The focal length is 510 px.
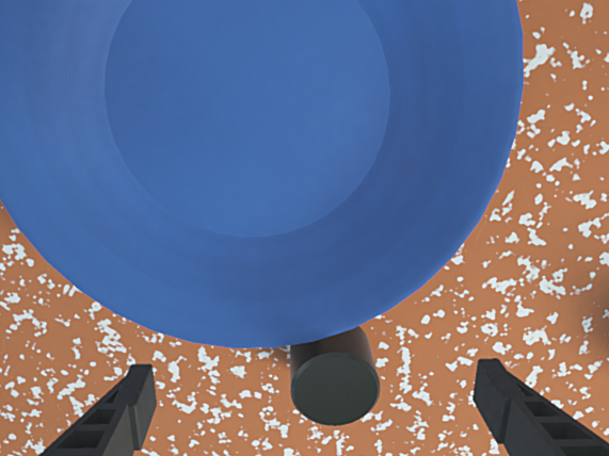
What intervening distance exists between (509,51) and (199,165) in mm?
115

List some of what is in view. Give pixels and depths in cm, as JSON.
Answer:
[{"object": "plate", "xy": [243, 141], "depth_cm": 19.5}, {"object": "cylinder", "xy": [334, 378], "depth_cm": 20.1}]

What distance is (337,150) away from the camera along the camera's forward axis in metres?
0.197

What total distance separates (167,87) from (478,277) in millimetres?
149

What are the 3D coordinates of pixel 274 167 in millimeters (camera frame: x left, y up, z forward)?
(12, 23, 199)

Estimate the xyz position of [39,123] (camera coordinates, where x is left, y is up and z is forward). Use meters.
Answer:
(0.094, 0.037, 0.180)

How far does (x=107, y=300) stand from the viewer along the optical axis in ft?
0.637

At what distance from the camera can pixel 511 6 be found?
0.163 metres

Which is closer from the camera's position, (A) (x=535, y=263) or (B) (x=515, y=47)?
(B) (x=515, y=47)

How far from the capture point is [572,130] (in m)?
0.202

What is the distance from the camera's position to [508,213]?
213mm

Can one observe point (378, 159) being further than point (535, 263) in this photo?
No

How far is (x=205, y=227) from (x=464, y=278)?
0.113 m

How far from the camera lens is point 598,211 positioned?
21.4 cm

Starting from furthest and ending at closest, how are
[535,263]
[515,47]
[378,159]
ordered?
1. [535,263]
2. [378,159]
3. [515,47]

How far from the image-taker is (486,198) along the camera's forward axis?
7.28 inches

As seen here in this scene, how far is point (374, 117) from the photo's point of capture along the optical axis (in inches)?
7.61

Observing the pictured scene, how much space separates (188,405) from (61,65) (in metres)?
0.158
